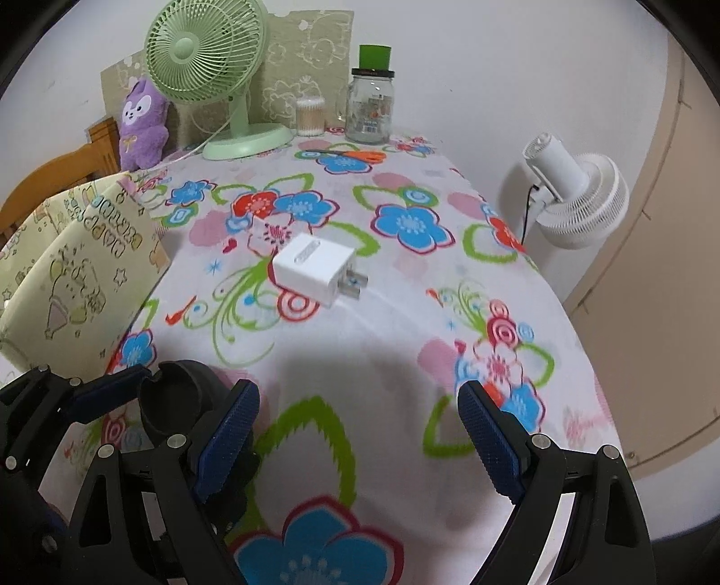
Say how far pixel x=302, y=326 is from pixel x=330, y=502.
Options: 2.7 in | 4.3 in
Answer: 4.3 in
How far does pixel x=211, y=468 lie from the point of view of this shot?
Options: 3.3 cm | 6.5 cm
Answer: 6.5 cm
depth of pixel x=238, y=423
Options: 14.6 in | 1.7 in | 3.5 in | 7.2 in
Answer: 3.5 in
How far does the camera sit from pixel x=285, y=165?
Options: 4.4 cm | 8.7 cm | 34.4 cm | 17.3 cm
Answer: 34.4 cm
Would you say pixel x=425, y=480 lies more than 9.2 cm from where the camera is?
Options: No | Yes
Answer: Yes
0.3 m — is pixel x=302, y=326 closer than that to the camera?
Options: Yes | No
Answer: Yes
